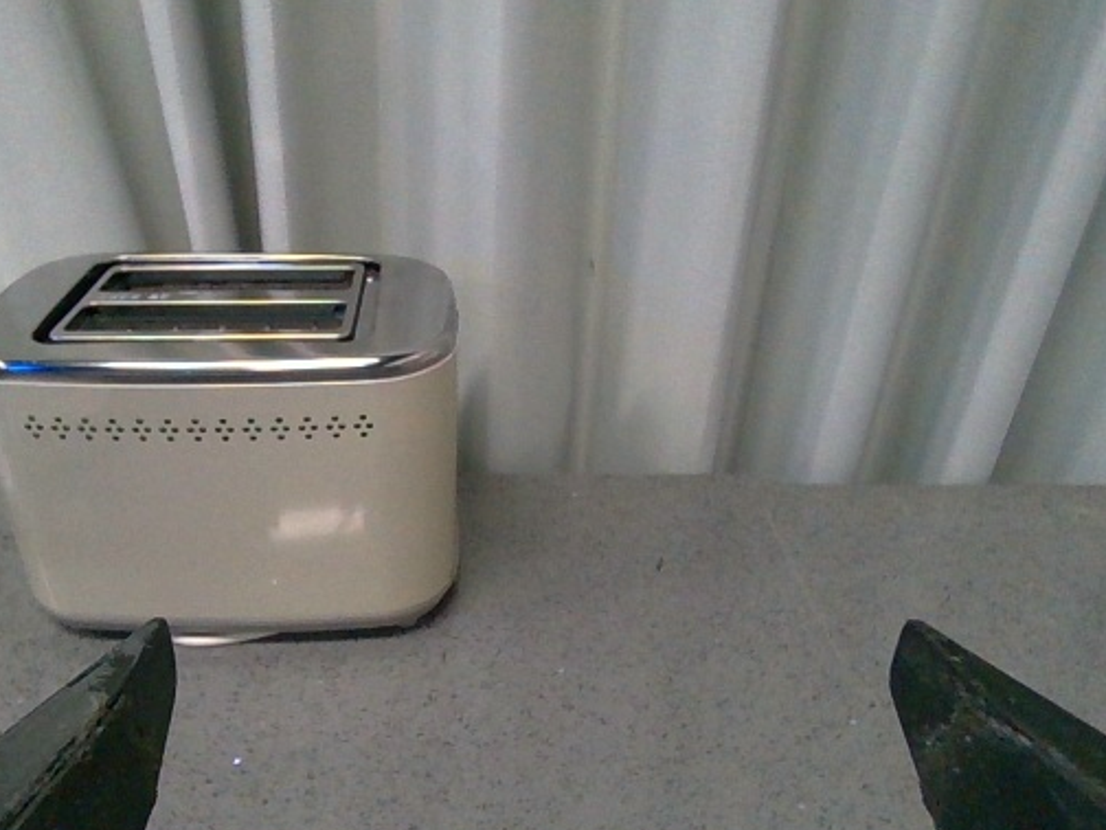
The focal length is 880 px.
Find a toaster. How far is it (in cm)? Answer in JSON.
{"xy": [235, 457], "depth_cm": 42.7}
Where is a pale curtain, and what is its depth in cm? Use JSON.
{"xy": [729, 176], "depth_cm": 54.7}
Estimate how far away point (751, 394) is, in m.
0.664
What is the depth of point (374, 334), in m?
0.430
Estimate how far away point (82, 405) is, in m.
0.413
